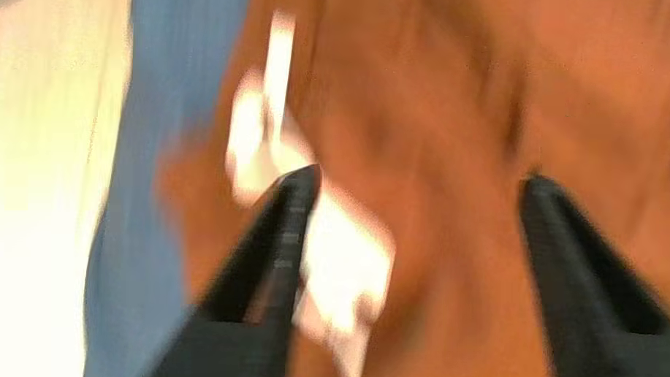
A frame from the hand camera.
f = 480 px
What is the depth value of pixel x=583, y=6? Report lengths in cm. Just the number. 26.8
What is the depth value of pixel x=131, y=234? Report lengths in cm. Just the number. 27.8
What is the depth value of pixel x=20, y=91? Report lengths in cm. Just the number. 99.2
What is the depth value of pixel x=107, y=271? Report lengths in cm. Just the number. 28.5
What is the depth value of pixel x=210, y=212? Report lengths in cm. Just the number. 25.1
